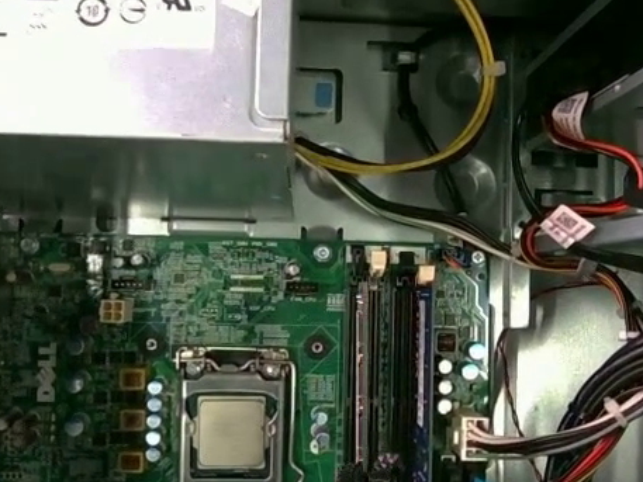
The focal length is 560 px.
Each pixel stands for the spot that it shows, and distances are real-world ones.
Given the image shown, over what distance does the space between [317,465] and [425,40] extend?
8.29 inches

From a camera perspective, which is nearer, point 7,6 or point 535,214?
point 7,6

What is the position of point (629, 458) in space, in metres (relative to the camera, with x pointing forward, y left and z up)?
(0.276, -0.159, -0.112)

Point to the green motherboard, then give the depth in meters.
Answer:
(66, 347), 0.251 meters

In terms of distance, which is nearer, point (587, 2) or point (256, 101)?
point (256, 101)

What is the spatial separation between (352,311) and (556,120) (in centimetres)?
11.5

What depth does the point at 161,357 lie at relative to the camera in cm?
25.2

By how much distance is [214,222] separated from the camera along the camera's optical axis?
263 mm

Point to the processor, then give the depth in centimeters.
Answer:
(231,432), 24.5 centimeters

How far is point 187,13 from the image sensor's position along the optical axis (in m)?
0.119

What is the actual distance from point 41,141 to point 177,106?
0.032 metres

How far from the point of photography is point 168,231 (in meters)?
0.263

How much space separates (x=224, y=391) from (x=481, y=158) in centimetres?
16.6

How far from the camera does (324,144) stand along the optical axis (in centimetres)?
27.4

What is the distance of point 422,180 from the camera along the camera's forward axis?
0.899 feet

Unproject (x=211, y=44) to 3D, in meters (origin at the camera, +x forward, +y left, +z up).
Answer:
(0.119, 0.023, 0.041)

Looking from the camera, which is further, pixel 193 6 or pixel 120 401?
pixel 120 401

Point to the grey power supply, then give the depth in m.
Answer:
(66,54), 0.118 m

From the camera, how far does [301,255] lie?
259mm

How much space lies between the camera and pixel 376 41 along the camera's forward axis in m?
0.279
